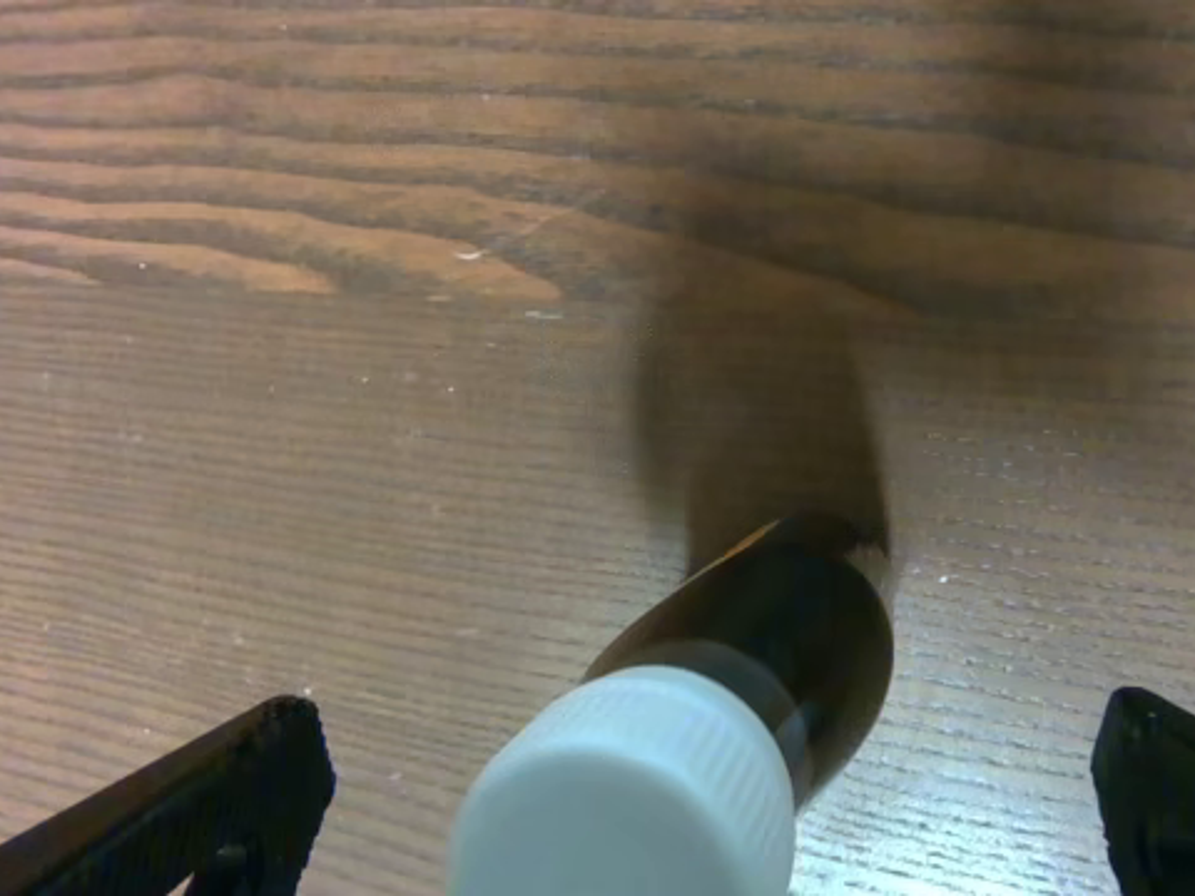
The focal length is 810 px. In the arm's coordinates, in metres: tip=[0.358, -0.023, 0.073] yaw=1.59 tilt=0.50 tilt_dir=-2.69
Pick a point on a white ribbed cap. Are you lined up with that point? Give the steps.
White ribbed cap: at (633, 797)
Spot straight below the gripper: (682, 736)
Offset right in the image ≈ -0.002 m
Offset up in the image ≈ -0.002 m
Image right, in the arm's axes = (cos(yaw), sin(yaw)) = (cos(1.59), sin(1.59)) = (-0.019, 1.000)
Image up, in the arm's axes = (-sin(yaw), cos(yaw)) = (-1.000, -0.019)
Move = offset right · image right + offset up · image up = -0.002 · (-0.019, 1.000) + (-0.002) · (-1.000, -0.019) = (0.002, -0.002) m
Goal = tip + move = (0.358, -0.023) + (0.002, -0.002) = (0.360, -0.025) m
Length of the move = √(0.002² + (-0.002)²) = 0.003 m
Lined up (within 0.02 m)? 0.003 < 0.02, so yes
